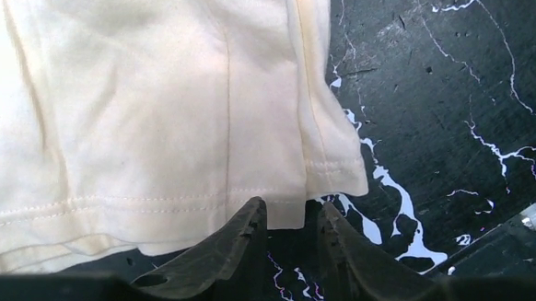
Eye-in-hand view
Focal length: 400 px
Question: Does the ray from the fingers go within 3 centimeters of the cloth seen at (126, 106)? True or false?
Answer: False.

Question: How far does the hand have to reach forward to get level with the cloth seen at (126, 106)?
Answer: Approximately 1.9 centimeters.

